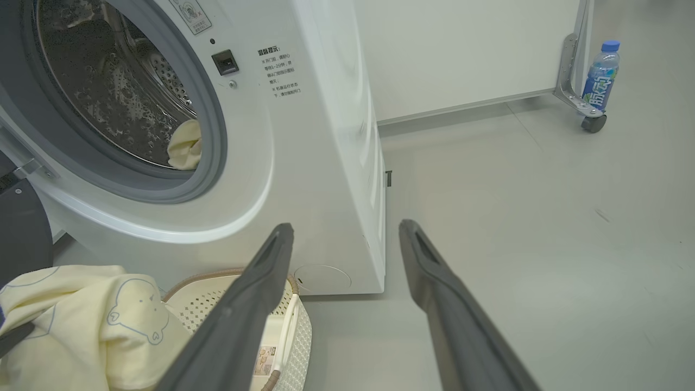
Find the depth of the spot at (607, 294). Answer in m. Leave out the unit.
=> 0.462
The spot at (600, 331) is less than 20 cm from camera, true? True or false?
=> False.
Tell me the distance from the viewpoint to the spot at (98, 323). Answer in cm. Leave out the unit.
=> 24.9
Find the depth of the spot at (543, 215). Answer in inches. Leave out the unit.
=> 24.3
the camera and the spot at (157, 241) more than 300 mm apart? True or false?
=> True.
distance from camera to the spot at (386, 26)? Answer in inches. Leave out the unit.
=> 31.0
